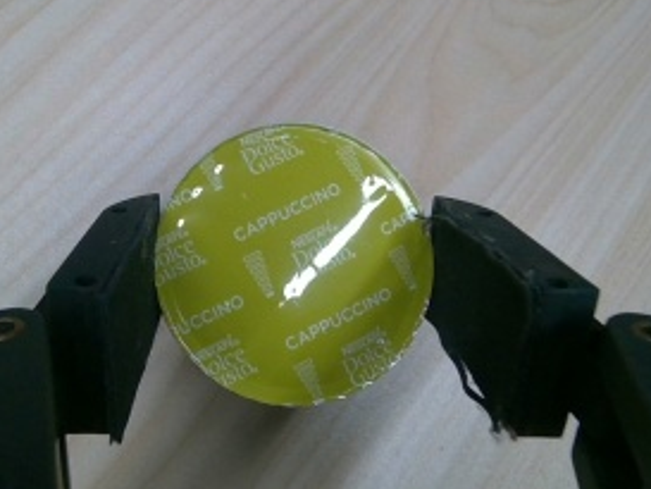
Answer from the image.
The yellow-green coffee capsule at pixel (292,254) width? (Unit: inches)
around 1.8 inches
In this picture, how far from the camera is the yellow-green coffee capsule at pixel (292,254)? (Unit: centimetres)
around 8.4 centimetres
